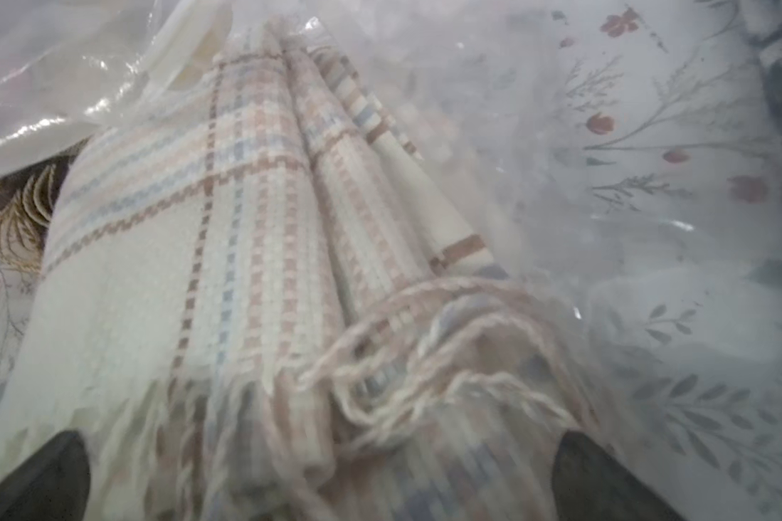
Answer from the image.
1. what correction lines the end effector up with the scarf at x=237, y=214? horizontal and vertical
32 millimetres to the left and 2 millimetres up.
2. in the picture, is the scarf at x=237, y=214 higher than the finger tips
Yes.
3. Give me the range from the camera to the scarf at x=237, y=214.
176 millimetres.
